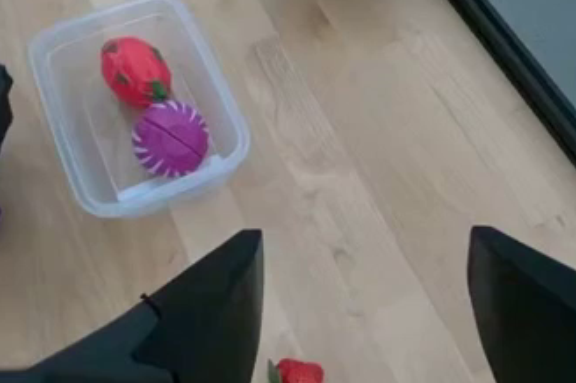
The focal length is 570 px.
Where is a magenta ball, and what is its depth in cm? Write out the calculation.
Pixel: (169, 134)
Edges: (132, 138), (208, 138)
Size in pixels = 208 - 132 = 76 px
Physical size ≈ 5.2 cm
Distance from the camera = focal length · physical size / size in pixels = 570 · 5.2 / 76 = 39.0 cm
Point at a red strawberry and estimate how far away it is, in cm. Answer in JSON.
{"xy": [301, 373], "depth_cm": 34.5}
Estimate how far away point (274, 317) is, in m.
0.38
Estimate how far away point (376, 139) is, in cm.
45.1
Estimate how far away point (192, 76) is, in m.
0.45
